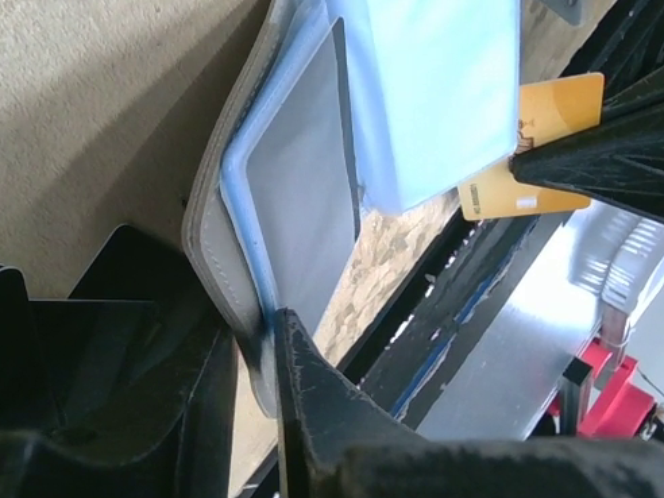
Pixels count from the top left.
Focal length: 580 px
Operator: A gripper sweeps horizontally across the image from the right edge to the left edge. Which does it pass first, the grey card @ (312,161) or the orange-yellow credit card @ (568,104)?
a: the grey card b: the orange-yellow credit card
Robot: b
Operator: If the orange-yellow credit card @ (568,104) swapped spots with whatever lies at the centre of the frame, would the centre item head right or left?
a: left b: right
Robot: b
